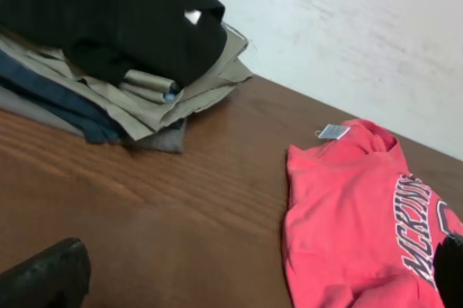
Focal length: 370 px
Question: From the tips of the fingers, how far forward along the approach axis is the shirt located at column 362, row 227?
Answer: 0.227 m

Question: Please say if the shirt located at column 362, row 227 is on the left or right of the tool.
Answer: Right

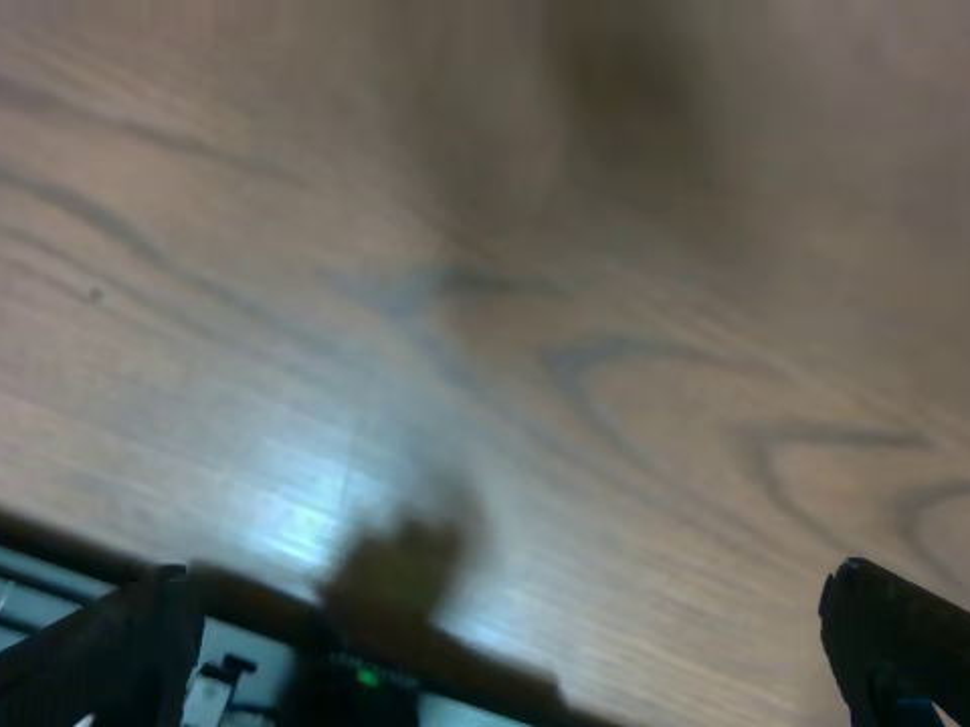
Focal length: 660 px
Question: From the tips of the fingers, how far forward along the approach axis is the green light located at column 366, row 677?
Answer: 0.134 m

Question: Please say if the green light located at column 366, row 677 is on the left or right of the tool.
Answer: Left

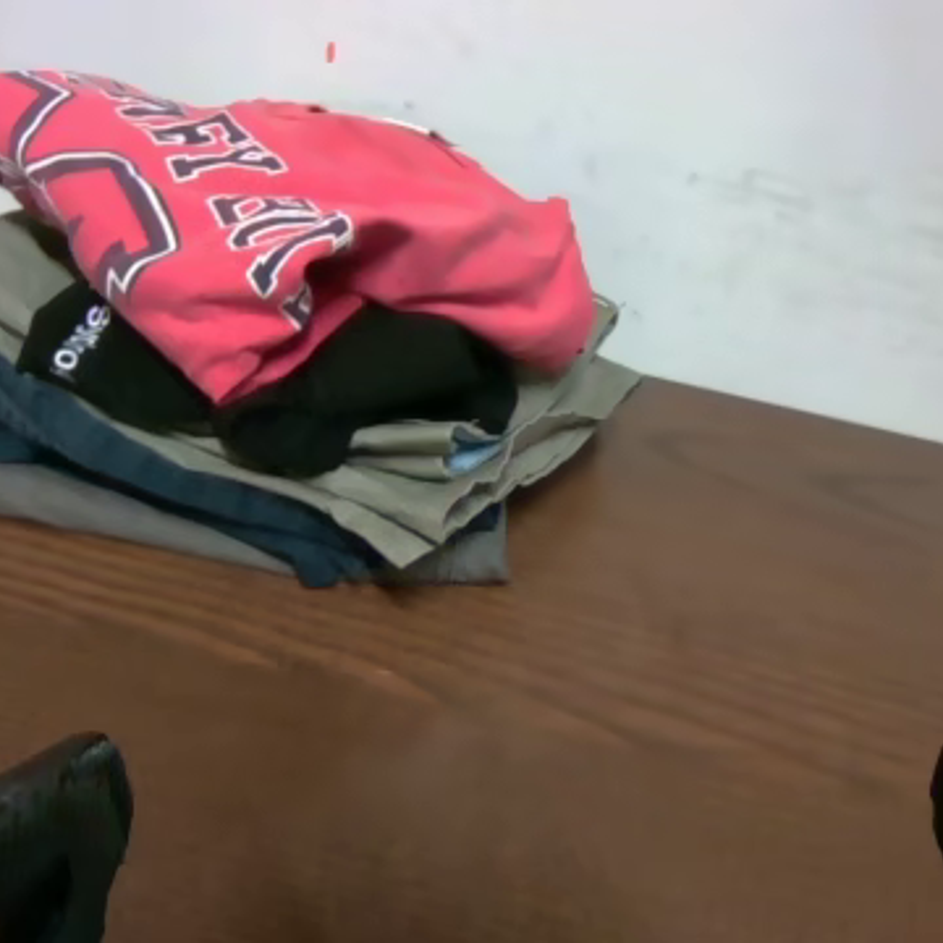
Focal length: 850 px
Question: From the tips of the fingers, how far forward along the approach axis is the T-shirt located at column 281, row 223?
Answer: 0.253 m

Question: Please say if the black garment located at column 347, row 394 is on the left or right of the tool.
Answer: Left

